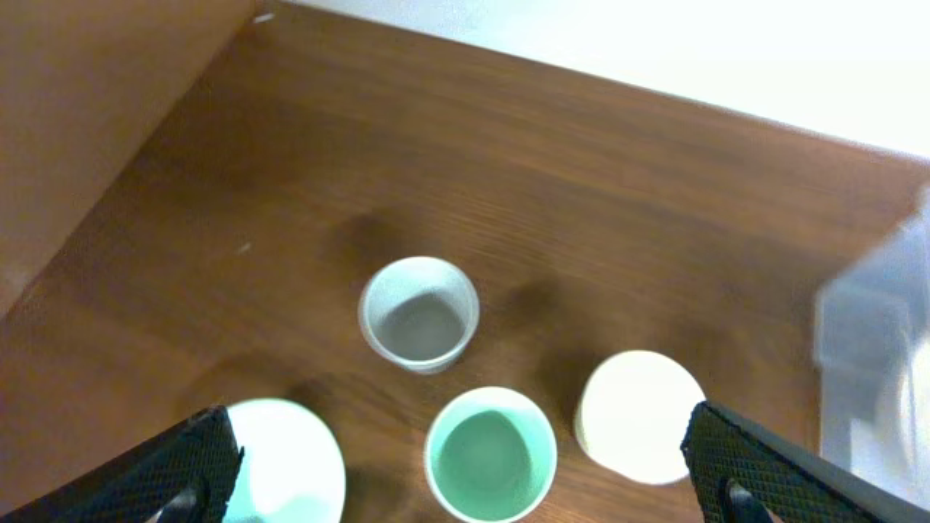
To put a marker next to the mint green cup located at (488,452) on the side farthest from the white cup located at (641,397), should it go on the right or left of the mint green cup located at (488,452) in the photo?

left

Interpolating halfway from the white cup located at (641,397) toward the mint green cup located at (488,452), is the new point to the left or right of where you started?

left

